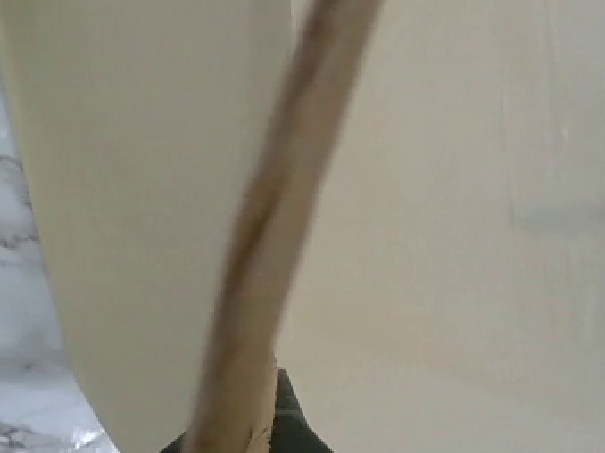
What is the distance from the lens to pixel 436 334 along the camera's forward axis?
0.673 ft

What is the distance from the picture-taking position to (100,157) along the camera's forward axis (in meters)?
0.193

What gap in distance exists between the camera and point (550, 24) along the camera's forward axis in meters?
0.198

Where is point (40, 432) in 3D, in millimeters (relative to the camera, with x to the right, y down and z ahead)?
(-138, 108, 355)

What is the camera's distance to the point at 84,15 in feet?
0.611

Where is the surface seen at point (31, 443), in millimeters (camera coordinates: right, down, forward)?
(-142, 113, 353)

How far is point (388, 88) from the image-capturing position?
7.63 inches

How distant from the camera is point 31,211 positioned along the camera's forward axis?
352 mm

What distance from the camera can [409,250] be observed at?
0.203 m

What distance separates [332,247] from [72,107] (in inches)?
3.31

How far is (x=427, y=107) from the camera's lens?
0.647ft

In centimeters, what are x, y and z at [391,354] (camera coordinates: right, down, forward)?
(2.6, 3.7, 20.1)

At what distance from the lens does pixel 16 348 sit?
35.0 centimetres
